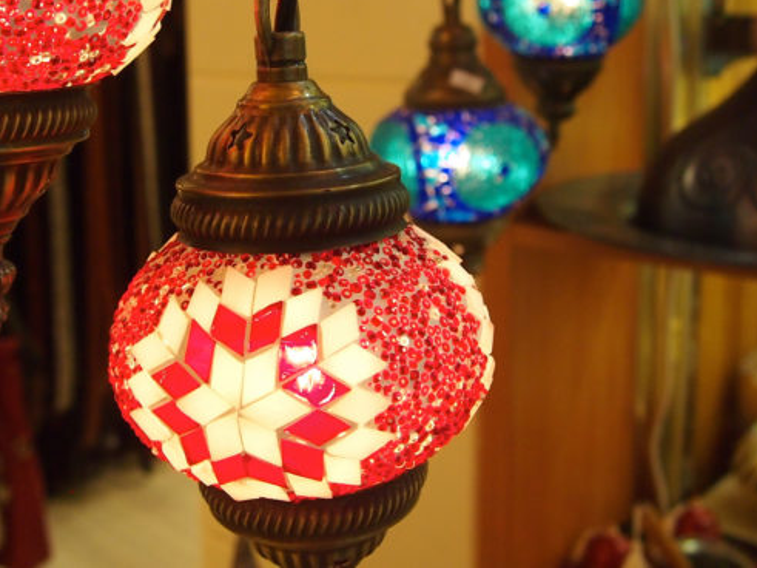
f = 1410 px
(1) Nearer to camera: the spot at pixel [546, 307], or the metal lamp cap at [289, 178]?
Solution: metal lamp cap at [289, 178]
(2) Nearer to camera: the spot at pixel [393, 59], or the spot at pixel [717, 173]?
Solution: spot at pixel [717, 173]
(3) Tell me the distance from the camera to the spot at pixel [595, 136]. (Unit: millimeters) No need to be exact. Digits only.
Solution: 1093
(4) Please compute the straight-line distance between the metal lamp cap at [289, 178] and the spot at pixel [546, 307]. (Unit: millimeters) No need to be exact. Digits only.
Solution: 666
